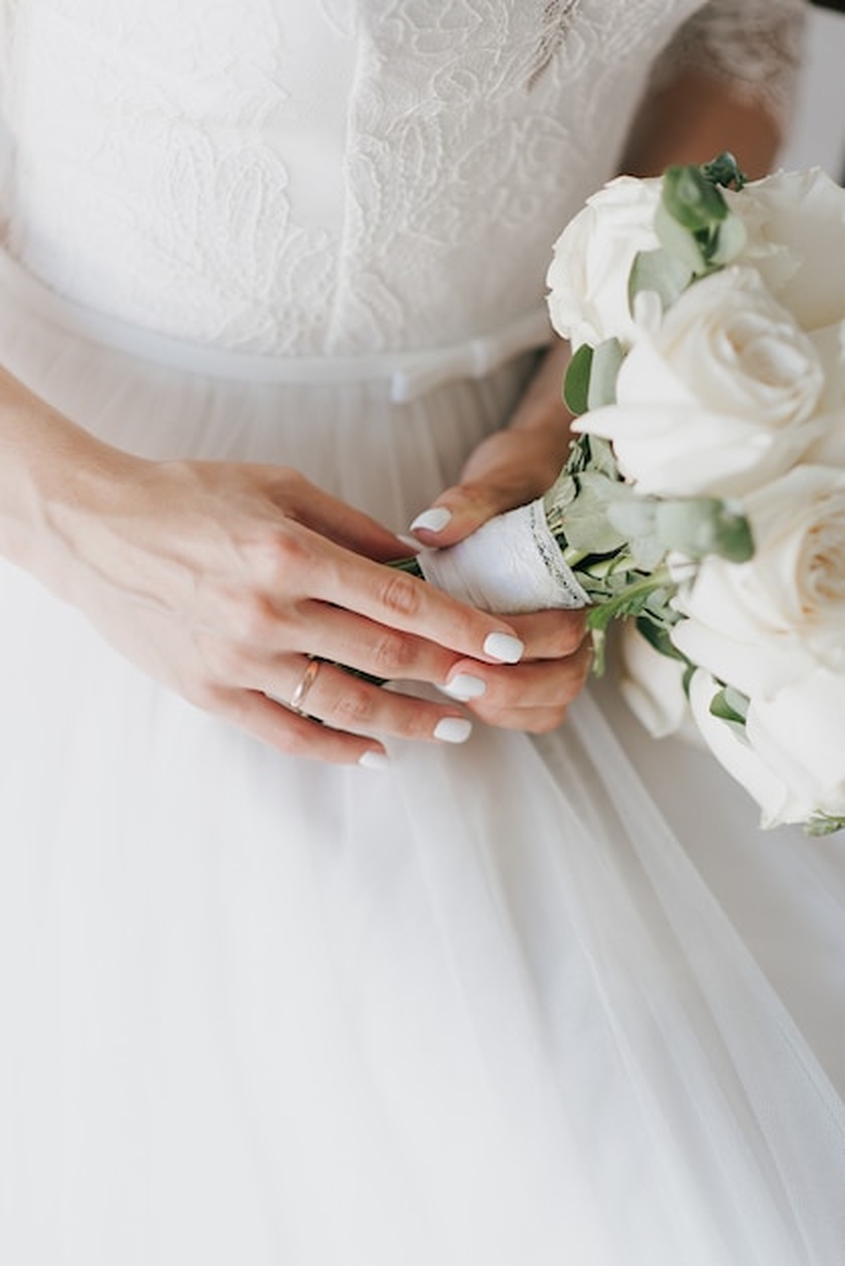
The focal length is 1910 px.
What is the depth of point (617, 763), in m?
0.882
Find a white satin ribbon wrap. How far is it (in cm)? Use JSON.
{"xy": [506, 565], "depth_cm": 79.3}
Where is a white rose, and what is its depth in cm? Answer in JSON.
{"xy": [714, 393], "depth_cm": 63.3}
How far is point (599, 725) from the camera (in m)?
0.901
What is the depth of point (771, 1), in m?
1.038
